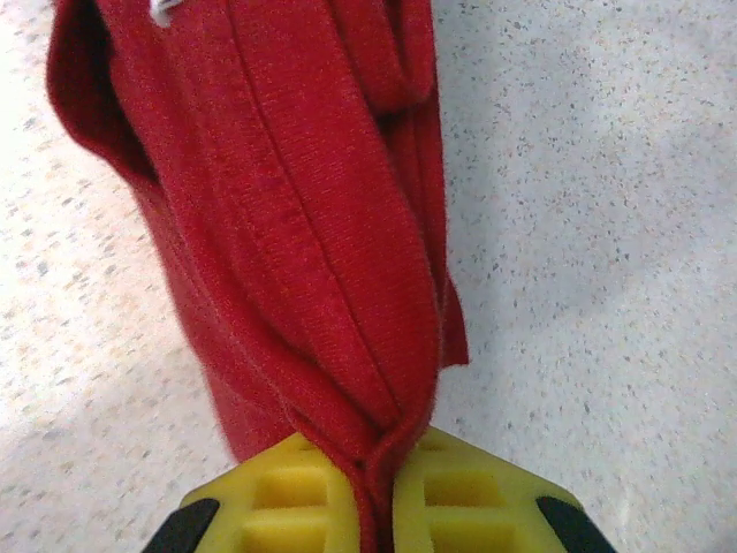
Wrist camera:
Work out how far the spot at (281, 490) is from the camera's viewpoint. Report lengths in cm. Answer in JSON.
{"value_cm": 7.1}
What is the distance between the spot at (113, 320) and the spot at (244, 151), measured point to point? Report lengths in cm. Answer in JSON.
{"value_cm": 19.0}
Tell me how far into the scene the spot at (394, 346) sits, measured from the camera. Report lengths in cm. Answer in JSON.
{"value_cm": 6.8}
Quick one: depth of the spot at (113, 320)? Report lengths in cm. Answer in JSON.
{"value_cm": 22.0}
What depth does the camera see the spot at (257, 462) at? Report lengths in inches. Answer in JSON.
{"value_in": 2.9}
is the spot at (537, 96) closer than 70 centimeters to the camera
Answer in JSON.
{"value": true}
